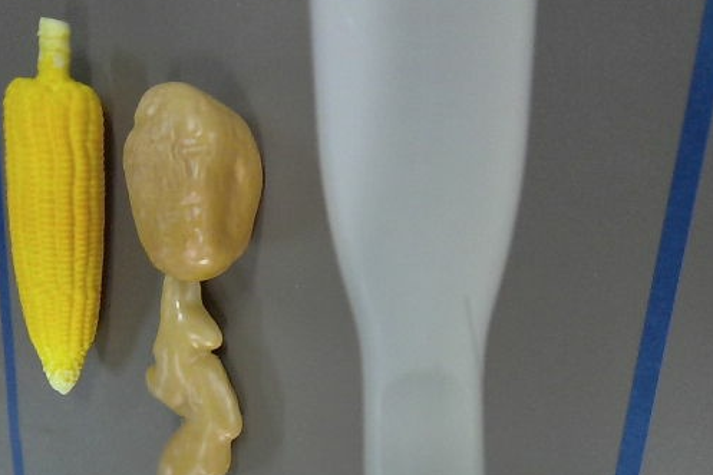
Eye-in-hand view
- Estimate the distance between the camera and the corn cob seen at x=52, y=114. A rough figure will do. Tell me briefly.
- 340 millimeters.
- In the real world, how long is the corn cob seen at x=52, y=114? A rough figure will do. Tell me briefly.
- 212 millimeters, roughly.
